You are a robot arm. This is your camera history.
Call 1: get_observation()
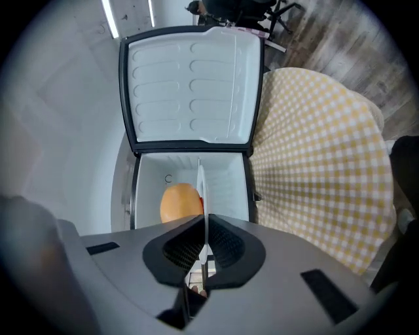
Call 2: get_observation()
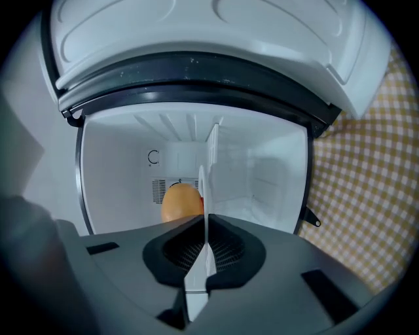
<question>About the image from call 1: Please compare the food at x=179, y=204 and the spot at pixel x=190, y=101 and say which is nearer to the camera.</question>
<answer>The food at x=179, y=204</answer>
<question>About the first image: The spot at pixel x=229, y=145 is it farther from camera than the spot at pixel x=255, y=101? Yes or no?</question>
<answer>Yes</answer>
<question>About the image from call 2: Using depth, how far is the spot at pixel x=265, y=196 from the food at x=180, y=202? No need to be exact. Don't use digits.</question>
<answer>Twenty-four centimetres</answer>
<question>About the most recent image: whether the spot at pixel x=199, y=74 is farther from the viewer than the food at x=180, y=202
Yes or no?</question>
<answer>No</answer>
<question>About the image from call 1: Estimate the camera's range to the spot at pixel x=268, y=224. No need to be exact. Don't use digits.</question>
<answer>Twenty-seven centimetres</answer>
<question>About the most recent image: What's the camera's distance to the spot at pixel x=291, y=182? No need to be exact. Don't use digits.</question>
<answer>Eighteen centimetres</answer>
